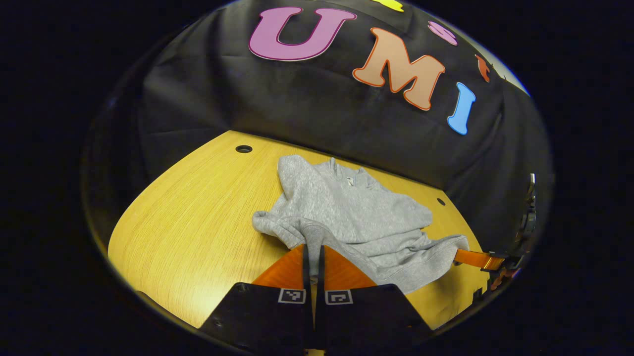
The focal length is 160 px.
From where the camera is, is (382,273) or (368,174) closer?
(382,273)

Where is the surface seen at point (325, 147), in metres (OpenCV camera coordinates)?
(0.030, -0.139, 0.550)

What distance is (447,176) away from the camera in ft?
1.976

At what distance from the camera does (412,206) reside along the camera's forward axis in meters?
0.397

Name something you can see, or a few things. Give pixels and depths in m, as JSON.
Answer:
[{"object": "black cloth wall", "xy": [322, 113], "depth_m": 0.466}, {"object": "yellow wooden table", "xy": [198, 227], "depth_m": 0.197}, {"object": "grey sweatshirt", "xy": [346, 207], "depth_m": 0.326}]

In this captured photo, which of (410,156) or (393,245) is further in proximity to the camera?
(410,156)

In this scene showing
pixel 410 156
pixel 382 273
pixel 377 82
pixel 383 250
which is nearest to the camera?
pixel 382 273

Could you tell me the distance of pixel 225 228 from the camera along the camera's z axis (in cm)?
21.9

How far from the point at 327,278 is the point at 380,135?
543mm

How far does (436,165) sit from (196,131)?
1009 mm

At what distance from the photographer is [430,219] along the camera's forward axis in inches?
14.23

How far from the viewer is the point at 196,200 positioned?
23.9 centimetres

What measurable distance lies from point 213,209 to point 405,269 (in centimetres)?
35.9

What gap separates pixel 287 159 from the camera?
1.194 feet

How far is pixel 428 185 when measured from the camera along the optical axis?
658 mm

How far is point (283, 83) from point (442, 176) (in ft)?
2.662

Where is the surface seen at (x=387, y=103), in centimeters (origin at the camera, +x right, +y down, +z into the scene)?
(23.4, -29.8, 43.2)

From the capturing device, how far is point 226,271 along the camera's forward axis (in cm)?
16.0
